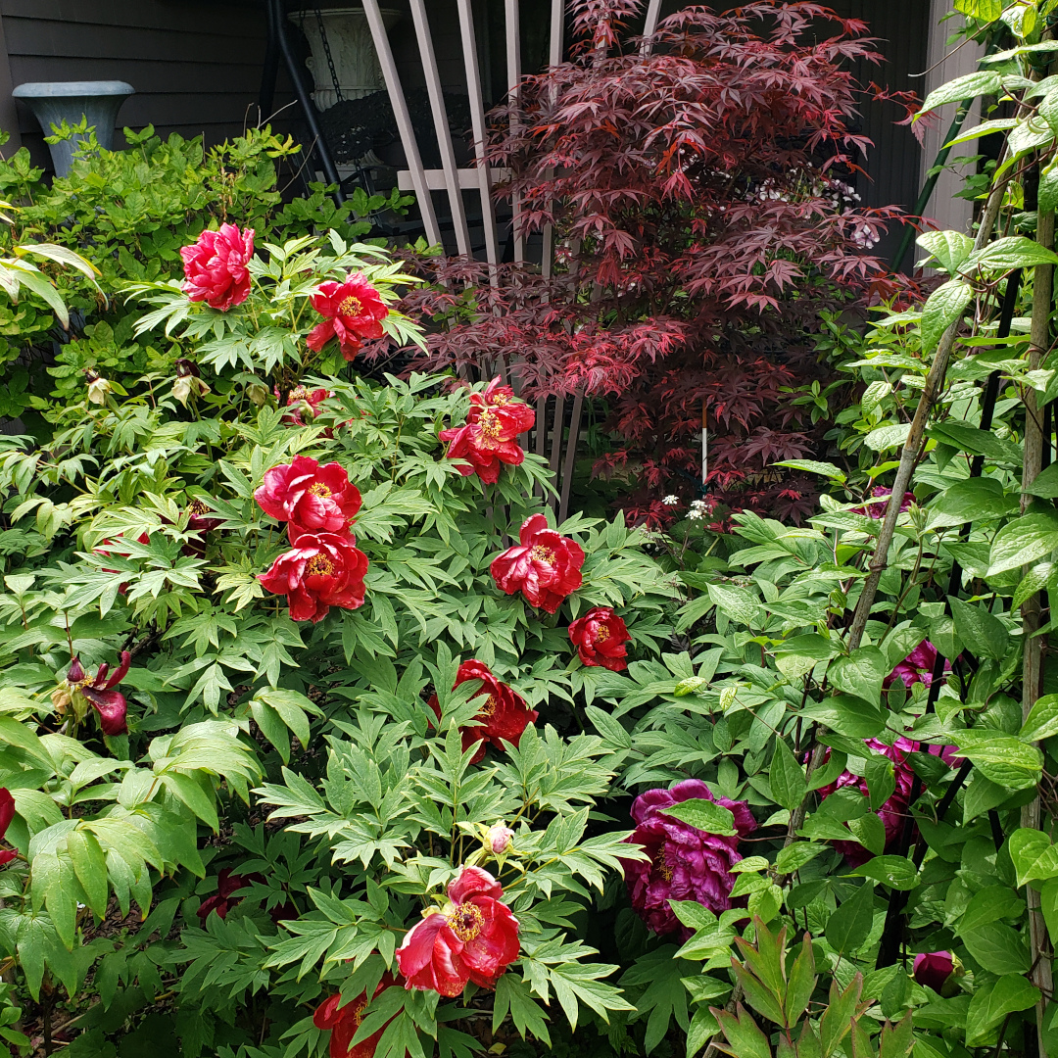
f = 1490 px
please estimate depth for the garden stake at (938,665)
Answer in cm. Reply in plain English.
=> The range from the camera to the garden stake at (938,665) is 165.9 centimetres.
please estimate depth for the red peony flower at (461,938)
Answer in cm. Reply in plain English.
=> The range from the camera to the red peony flower at (461,938) is 165.9 centimetres.
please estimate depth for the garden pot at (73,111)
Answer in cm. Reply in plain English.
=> The range from the camera to the garden pot at (73,111) is 447.7 centimetres.
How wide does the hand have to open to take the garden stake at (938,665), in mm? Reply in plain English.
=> To fit around the garden stake at (938,665), the fingers should spread 13 millimetres.
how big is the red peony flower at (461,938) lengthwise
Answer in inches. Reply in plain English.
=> The real-world length of the red peony flower at (461,938) comes to approximately 5.9 inches.
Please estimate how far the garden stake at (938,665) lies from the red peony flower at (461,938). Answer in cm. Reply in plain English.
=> The straight-line distance between the garden stake at (938,665) and the red peony flower at (461,938) is 61.3 centimetres.
